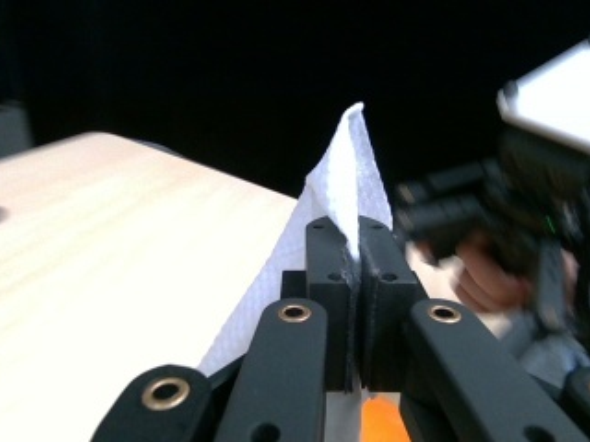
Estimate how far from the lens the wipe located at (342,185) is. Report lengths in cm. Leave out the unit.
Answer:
10
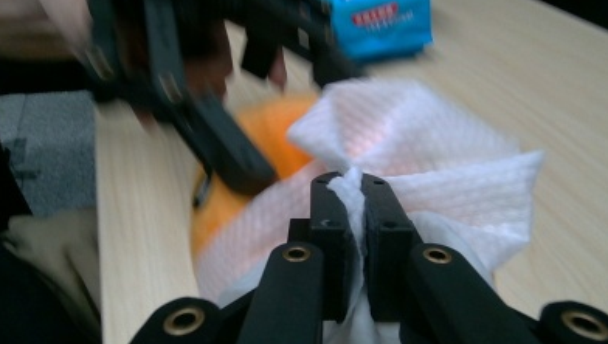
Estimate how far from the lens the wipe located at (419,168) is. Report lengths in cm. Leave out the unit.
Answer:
12
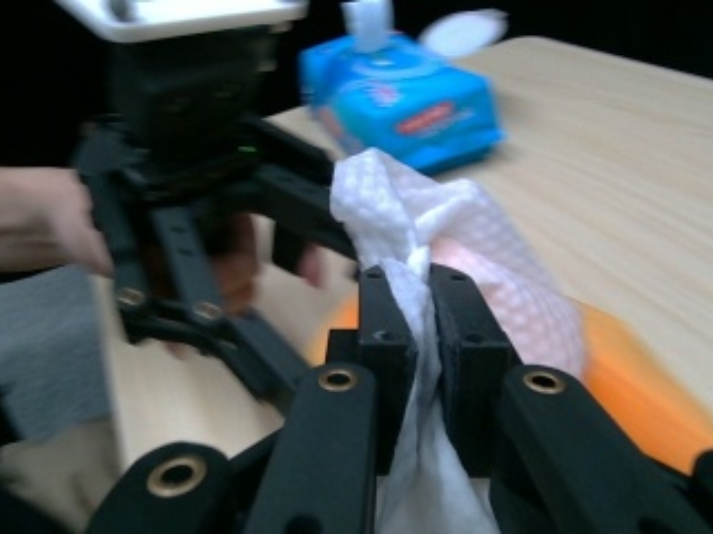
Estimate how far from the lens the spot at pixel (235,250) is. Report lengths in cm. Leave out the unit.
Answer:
22
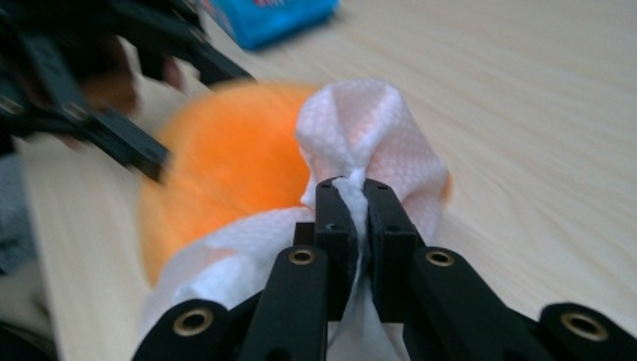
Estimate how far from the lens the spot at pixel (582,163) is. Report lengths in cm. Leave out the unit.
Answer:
21
